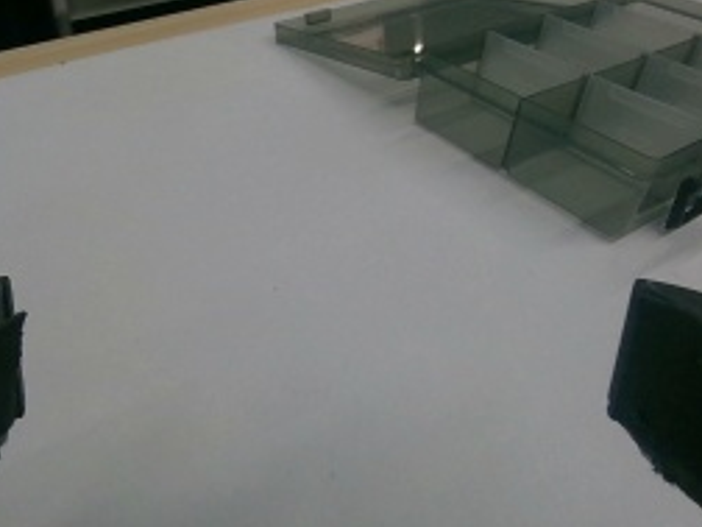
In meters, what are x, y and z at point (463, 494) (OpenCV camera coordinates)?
(0.032, 0.068, 0.185)

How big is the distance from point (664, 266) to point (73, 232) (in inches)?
10.00

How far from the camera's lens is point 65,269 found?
24.0 centimetres

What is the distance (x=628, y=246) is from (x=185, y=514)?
21.5cm

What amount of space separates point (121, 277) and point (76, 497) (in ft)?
0.314

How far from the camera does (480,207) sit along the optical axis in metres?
0.294

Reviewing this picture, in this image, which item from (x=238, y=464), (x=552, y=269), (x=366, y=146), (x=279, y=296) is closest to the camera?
(x=238, y=464)

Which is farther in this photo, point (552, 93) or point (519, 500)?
point (552, 93)

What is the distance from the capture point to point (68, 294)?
23.0cm

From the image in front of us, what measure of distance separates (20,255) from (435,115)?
0.223 m

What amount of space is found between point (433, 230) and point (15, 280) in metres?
0.182

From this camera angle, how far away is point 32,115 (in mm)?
332

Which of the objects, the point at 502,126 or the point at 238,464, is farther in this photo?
the point at 502,126

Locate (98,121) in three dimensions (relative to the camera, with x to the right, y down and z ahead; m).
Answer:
(-0.145, -0.082, 0.331)

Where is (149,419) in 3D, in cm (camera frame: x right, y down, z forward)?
(-6.6, 5.1, 19.2)

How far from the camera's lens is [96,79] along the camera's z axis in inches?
14.53

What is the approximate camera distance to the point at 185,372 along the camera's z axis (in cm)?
20.8

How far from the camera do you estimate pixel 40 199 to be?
0.274m

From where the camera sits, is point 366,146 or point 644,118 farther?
point 366,146

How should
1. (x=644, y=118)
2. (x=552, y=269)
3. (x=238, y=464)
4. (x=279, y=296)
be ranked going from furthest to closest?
(x=644, y=118), (x=552, y=269), (x=279, y=296), (x=238, y=464)

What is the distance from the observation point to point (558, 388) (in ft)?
0.714

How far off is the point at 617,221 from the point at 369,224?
10.6cm

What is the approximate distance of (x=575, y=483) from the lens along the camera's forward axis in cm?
19.2
